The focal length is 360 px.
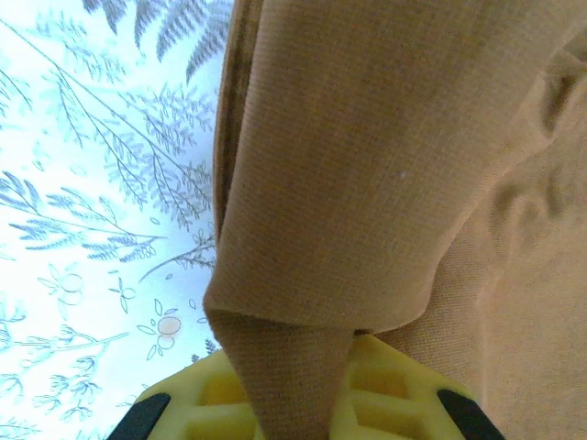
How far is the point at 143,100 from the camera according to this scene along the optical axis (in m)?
0.20

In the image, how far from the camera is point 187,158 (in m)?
0.21

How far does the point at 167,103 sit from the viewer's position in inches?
8.00

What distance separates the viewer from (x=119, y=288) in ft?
0.66

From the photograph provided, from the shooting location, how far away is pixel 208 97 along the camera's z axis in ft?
0.69

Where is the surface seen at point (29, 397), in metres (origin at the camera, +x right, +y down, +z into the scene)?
(-0.144, 0.095, 0.190)

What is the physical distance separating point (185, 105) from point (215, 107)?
0.02 m

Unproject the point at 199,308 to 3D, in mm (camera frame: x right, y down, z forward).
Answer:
(-59, 54, 218)

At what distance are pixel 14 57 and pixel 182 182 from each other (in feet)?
0.33

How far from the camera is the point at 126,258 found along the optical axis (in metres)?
0.20

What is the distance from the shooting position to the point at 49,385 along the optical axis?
0.633ft

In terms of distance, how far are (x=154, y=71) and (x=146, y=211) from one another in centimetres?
7.9

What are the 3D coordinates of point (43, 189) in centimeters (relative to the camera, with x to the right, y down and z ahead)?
(-13.3, -1.6, 18.6)

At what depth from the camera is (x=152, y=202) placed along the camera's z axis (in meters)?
0.20

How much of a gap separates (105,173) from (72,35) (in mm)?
73

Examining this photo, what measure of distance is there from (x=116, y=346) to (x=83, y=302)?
0.102 feet

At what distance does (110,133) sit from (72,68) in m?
0.04

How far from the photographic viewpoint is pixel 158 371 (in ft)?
0.69
